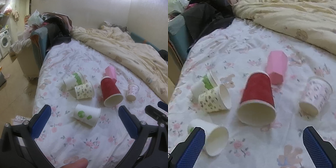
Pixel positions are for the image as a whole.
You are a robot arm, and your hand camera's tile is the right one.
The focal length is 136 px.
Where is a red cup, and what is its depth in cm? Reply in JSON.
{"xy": [257, 99], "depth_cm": 27.1}
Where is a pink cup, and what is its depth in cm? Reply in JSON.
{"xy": [277, 68], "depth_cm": 37.8}
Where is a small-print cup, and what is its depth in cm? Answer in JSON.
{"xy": [215, 99], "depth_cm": 32.5}
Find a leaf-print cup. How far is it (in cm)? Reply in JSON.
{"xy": [203, 86], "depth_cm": 37.3}
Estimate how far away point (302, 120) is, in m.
0.298
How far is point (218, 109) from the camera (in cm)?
34.4
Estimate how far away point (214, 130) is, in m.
0.267
